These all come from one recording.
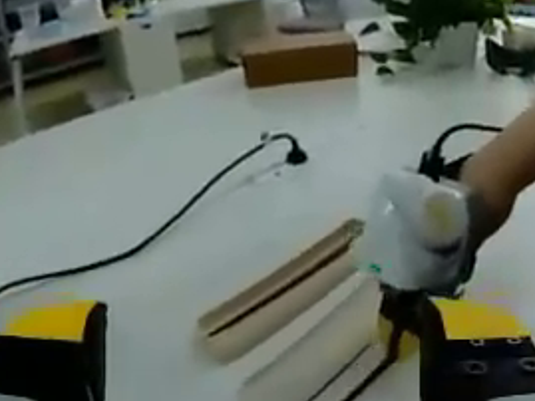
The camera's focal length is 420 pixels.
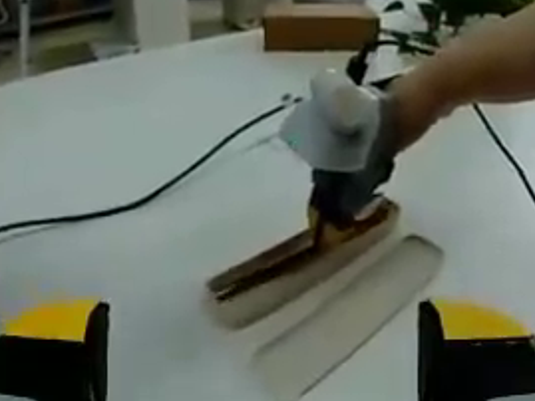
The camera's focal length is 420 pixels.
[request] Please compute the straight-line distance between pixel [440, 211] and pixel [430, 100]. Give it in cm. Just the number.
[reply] 23.2
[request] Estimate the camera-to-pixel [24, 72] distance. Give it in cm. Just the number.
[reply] 275.4
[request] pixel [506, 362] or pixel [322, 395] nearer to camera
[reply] pixel [506, 362]
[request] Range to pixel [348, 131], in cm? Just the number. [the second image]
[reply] 29.3
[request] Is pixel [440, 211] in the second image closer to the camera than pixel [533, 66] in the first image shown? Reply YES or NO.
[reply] YES
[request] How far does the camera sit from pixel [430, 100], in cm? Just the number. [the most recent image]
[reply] 31.2
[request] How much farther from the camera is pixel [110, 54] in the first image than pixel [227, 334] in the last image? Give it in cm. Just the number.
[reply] 275.6
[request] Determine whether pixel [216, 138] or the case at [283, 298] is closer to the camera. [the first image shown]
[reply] case at [283, 298]
